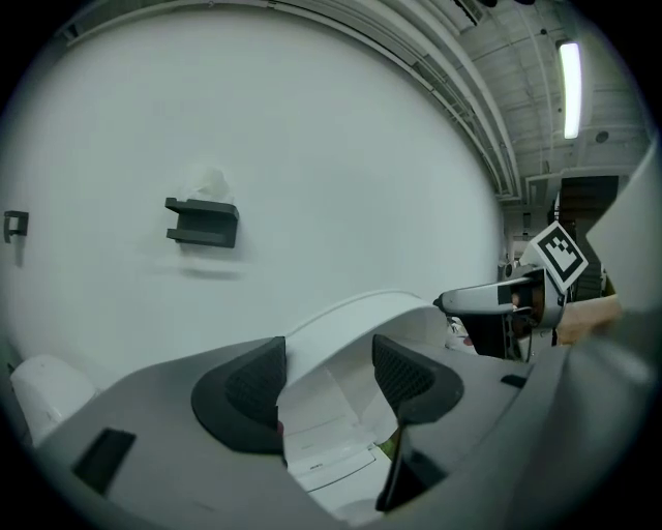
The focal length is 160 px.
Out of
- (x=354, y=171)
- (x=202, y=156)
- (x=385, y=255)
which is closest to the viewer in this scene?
(x=202, y=156)

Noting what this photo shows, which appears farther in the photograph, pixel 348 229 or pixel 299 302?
pixel 348 229

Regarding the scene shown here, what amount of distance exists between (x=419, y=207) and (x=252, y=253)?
795 mm

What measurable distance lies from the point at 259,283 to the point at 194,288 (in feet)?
0.605

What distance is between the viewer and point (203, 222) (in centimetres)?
34.3

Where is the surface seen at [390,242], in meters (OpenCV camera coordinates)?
(0.261, -0.088, 0.635)

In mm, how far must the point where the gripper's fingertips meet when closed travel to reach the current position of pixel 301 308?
402

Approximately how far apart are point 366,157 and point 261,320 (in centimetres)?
71.7

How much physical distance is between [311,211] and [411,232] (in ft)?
1.636

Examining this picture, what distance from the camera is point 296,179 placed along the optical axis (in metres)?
0.451

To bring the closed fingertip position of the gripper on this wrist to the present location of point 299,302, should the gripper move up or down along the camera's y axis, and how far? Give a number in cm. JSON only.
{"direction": "down", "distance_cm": 7.3}

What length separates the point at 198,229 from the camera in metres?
0.339

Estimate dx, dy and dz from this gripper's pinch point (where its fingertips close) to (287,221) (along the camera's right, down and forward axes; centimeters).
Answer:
(-13.4, -18.1, 34.1)

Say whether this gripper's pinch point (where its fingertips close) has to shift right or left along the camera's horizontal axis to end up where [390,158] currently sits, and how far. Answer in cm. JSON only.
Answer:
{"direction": "right", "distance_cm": 27.8}

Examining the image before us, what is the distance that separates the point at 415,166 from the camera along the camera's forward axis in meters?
0.704

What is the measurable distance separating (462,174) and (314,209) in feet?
4.961

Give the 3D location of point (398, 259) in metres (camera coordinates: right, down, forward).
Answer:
(0.312, -0.018, 0.665)

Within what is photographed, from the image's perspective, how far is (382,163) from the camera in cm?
59.8

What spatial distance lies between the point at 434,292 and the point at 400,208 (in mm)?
560

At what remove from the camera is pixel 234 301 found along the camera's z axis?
39.9 cm

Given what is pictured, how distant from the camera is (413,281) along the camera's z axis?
72.3 centimetres

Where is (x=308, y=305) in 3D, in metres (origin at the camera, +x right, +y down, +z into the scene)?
(-0.067, 0.139, 0.498)

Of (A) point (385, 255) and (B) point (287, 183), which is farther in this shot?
(A) point (385, 255)

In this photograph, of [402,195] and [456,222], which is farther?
[456,222]

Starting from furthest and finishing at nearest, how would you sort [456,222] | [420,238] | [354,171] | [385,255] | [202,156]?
1. [456,222]
2. [420,238]
3. [385,255]
4. [354,171]
5. [202,156]

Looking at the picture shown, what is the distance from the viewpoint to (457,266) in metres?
0.978

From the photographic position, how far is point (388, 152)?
613 millimetres
